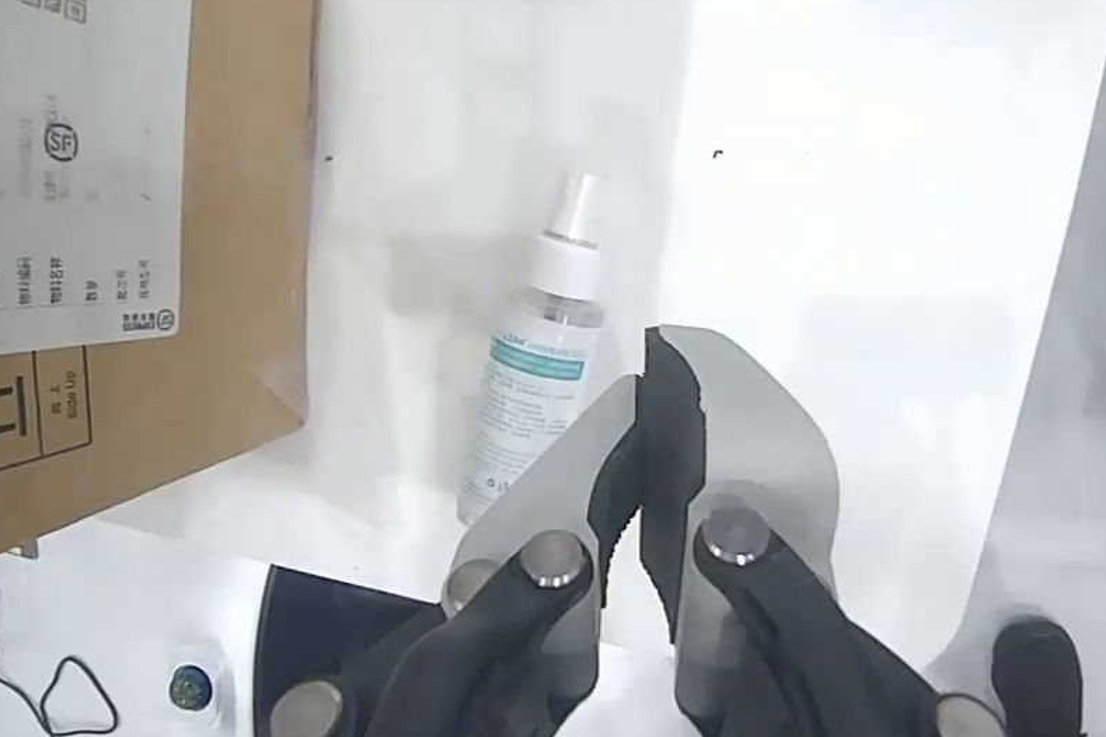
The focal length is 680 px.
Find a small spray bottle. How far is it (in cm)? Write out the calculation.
Location: (550, 327)
Opposite edges: (494, 339), (588, 365)
Size in the image = √((588 − 494)² + (365 − 339)²) = 98 px
Real size ≈ 3.5 cm
Depth = focal length × real size / size in the image = 680 × 3.5 / 98 = 24.3 cm
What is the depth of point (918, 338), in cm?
24.9
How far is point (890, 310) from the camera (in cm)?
24.9
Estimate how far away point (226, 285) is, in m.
0.240
